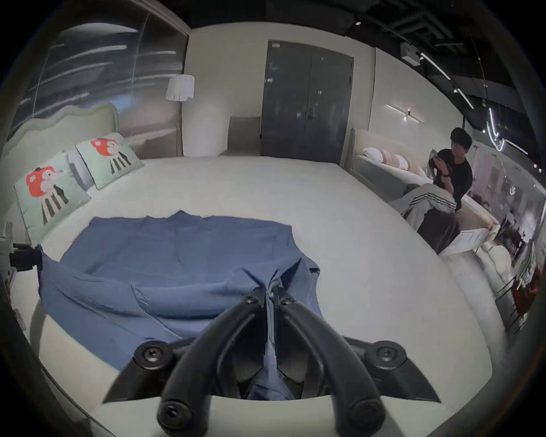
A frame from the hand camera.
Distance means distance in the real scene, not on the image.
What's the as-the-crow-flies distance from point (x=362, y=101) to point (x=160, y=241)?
Between point (x=362, y=101) and point (x=160, y=241), the distance is 326 centimeters.
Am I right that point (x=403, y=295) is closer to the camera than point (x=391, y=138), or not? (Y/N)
Y
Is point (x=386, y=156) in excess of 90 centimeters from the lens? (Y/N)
Y
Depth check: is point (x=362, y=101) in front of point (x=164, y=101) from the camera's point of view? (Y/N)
N
